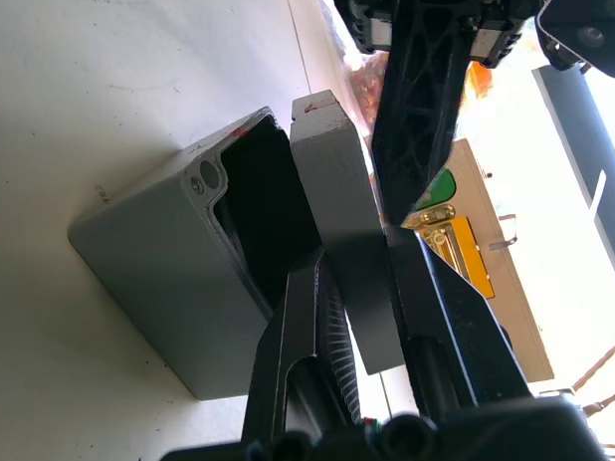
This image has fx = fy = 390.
From where the picture was taken, the grey box located at [156, 260] is about 9.6 cm away.
The depth gap between the spot at pixel [363, 212] and the farther spot at pixel [200, 379] is 2.2 cm.
Comparing the spot at pixel [482, 313] with the spot at pixel [236, 380], the nearer to the camera is the spot at pixel [482, 313].
The nearer to the camera, of the spot at pixel [24, 66] and the spot at pixel [392, 104], is the spot at pixel [24, 66].
